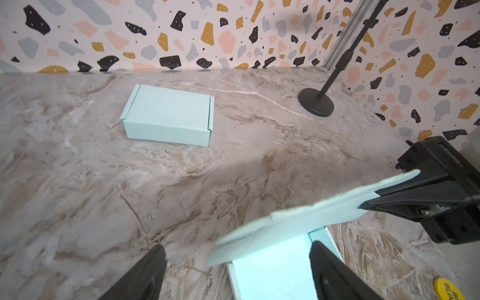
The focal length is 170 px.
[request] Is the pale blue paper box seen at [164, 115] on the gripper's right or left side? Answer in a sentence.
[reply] To line up with the pale blue paper box seen at [164, 115], the gripper must shift left.
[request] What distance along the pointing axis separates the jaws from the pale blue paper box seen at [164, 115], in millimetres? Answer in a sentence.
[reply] Along where the gripper points, the separation between its tips and the pale blue paper box seen at [164, 115] is 253 millimetres.
